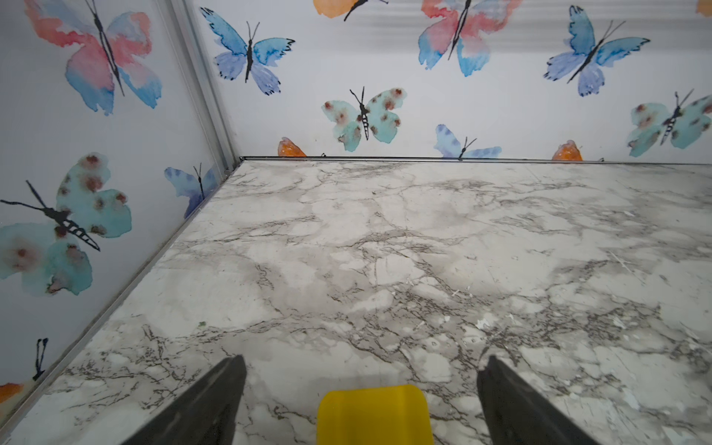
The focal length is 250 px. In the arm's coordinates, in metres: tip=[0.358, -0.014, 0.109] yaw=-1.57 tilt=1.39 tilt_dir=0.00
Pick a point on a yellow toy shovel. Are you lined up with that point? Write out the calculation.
Yellow toy shovel: at (373, 416)
Spot straight below the gripper: (359, 440)
Error right in the picture ~ 0.009 m
Error up in the picture ~ 0.011 m
Picture right, in the arm's axes = (cos(yaw), sin(yaw)) = (cos(-1.57), sin(-1.57)) = (0.001, -1.000)
Picture up, in the arm's axes = (-sin(yaw), cos(yaw)) = (1.000, 0.001)
Move = error right * picture right + error up * picture up = 0.009 * (0.001, -1.000) + 0.011 * (1.000, 0.001) = (0.011, -0.009) m
New position = tip + move = (0.358, -0.014) + (0.011, -0.009) = (0.369, -0.023) m
Length of the move = sqrt(0.011**2 + (-0.009)**2) = 0.014 m
Lined up (within 0.02 m)? 0.014 < 0.02, so yes
